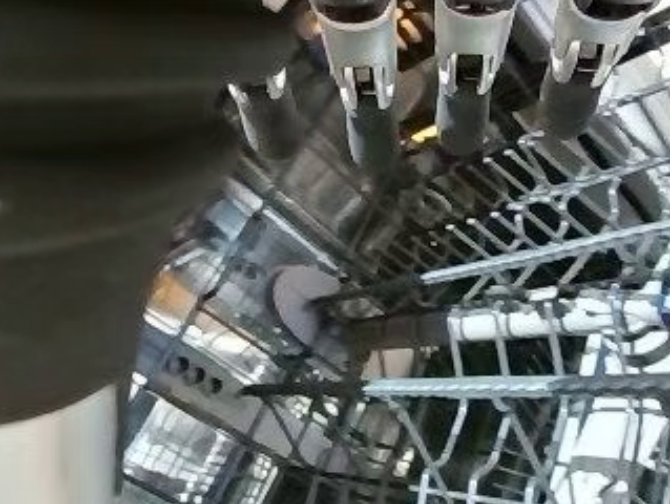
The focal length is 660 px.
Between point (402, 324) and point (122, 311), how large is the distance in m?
0.347

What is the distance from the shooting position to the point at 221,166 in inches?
2.55

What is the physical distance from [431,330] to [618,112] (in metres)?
0.182

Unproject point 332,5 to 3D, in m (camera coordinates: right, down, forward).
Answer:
(0.000, -0.052, 0.150)

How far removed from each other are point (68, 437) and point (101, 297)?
0.63 inches

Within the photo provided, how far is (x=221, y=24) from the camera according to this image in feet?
0.196

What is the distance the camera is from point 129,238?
0.060m

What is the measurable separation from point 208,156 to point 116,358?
2.2cm

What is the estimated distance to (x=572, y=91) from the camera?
0.177 meters

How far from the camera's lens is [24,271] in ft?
0.183

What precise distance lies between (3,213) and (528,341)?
1.027 feet

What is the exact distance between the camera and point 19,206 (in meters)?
0.052

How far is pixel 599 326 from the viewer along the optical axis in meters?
0.298

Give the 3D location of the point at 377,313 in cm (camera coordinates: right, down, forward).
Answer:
(2.7, 3.9, 42.4)

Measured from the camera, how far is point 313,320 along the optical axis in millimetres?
462

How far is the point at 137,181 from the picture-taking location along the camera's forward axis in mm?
58

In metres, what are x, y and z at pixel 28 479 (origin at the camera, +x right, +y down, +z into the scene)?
(-0.030, 0.023, 0.066)
